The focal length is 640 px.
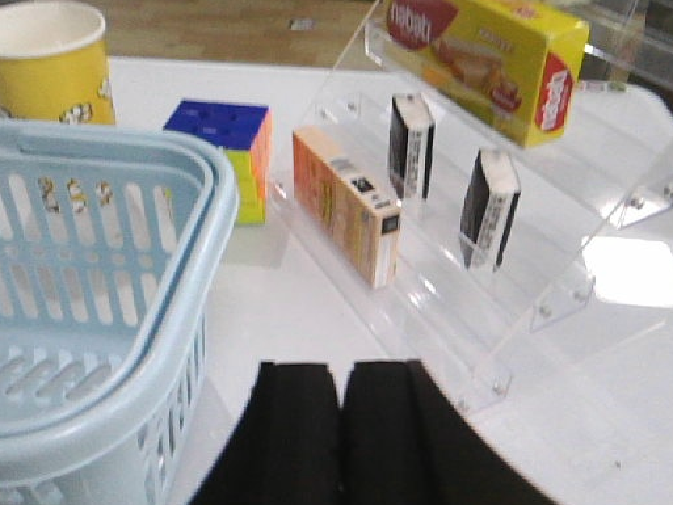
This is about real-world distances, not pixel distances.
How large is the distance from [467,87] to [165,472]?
0.346m

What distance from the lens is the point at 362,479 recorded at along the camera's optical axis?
0.085 metres

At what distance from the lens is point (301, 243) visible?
609 millimetres

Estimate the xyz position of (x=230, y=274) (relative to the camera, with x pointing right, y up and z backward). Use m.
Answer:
(-0.095, -0.020, -0.574)

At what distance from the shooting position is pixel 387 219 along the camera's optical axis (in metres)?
0.508

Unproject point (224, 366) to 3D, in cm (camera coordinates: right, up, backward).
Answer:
(-8.5, -8.7, -49.5)

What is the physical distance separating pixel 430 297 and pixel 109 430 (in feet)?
1.160

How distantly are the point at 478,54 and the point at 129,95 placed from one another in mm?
517

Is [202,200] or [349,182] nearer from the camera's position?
[202,200]

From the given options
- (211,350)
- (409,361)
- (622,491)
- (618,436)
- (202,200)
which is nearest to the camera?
(409,361)

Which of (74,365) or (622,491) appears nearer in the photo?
(622,491)

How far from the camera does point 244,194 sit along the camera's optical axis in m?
0.596

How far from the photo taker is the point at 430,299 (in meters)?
0.555

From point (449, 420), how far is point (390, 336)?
1.417 ft

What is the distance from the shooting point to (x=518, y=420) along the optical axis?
46.8 centimetres

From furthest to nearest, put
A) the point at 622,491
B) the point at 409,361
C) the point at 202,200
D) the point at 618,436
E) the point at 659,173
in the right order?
the point at 618,436, the point at 622,491, the point at 659,173, the point at 202,200, the point at 409,361

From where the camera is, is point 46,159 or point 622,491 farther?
point 622,491

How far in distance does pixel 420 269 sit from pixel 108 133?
298mm

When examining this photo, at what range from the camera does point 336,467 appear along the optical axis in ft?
0.287

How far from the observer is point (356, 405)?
0.100 metres

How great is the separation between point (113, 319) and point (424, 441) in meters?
0.429

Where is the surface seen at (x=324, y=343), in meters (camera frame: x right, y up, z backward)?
(-0.009, -0.072, -0.516)

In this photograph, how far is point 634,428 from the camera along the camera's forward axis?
0.466 meters
